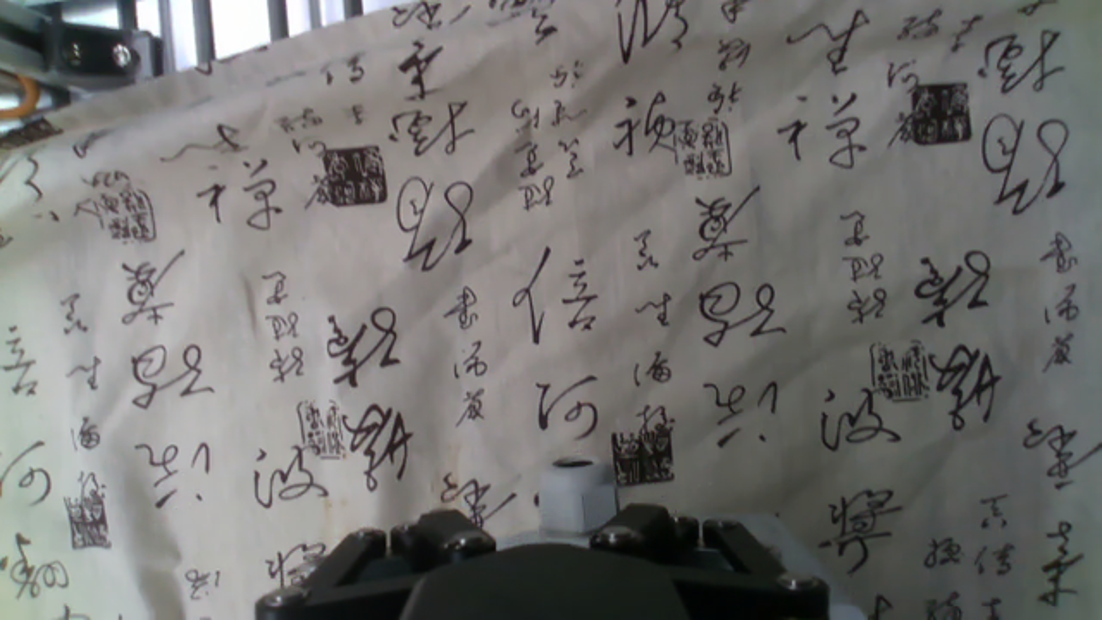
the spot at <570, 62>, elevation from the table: 3.7 centimeters.
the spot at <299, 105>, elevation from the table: 5.1 centimeters.
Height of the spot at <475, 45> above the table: 5.0 centimeters.
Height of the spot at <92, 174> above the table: 4.9 centimeters.
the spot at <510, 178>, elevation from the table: 0.0 centimeters.
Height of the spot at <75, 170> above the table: 5.0 centimeters.
